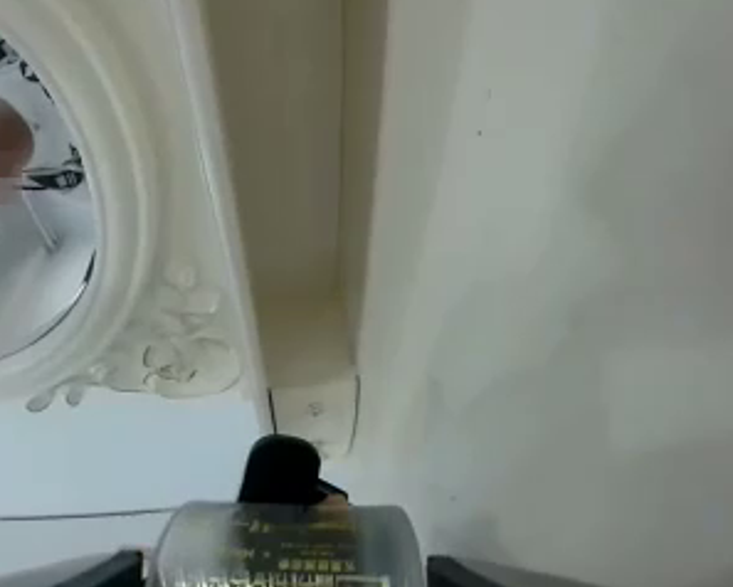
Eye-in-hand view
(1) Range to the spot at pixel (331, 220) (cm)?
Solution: 30.7 cm.
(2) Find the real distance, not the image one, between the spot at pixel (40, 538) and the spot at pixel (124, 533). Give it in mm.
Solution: 296 mm.
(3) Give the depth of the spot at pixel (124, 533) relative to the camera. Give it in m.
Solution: 0.760 m.
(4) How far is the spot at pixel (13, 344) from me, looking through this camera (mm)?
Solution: 323 mm.
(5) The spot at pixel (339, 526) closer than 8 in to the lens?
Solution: Yes.
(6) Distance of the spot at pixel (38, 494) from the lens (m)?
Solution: 0.561 m.
